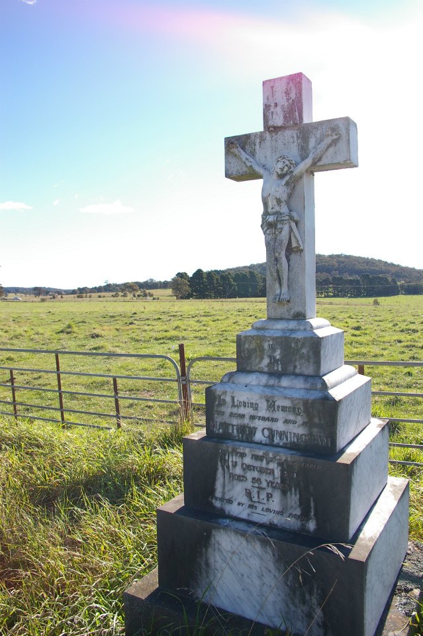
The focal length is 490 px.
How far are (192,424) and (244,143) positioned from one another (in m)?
3.20

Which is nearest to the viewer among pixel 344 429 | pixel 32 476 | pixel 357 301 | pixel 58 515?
pixel 344 429

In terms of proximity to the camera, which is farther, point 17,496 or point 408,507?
point 17,496

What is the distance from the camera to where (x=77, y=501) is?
4.50m

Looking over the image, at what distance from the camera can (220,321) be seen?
945 inches

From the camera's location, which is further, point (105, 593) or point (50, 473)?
point (50, 473)

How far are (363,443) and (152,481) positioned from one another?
2.20m

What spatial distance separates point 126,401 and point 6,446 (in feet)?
15.5

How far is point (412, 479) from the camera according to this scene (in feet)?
15.6

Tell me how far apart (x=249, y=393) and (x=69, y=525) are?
81.0 inches

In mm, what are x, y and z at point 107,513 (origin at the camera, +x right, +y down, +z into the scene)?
(-836, 1569, 3979)

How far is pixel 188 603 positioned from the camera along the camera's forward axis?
2.97m

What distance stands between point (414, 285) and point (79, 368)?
5104cm

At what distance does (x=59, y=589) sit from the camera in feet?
10.8

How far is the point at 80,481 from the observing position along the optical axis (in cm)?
472

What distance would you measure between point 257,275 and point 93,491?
45838 mm

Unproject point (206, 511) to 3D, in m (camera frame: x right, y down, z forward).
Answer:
(-0.03, 1.23, 3.15)

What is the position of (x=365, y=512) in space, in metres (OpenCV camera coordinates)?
(0.92, 1.16, 2.96)

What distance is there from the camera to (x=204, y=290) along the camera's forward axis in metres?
63.3

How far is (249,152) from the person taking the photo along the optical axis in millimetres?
3559

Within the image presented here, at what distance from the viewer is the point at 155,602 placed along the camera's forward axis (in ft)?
9.68

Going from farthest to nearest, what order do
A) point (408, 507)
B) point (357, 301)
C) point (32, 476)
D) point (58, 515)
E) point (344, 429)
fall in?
point (357, 301), point (32, 476), point (58, 515), point (408, 507), point (344, 429)

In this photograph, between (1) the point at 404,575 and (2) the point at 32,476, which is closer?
(1) the point at 404,575
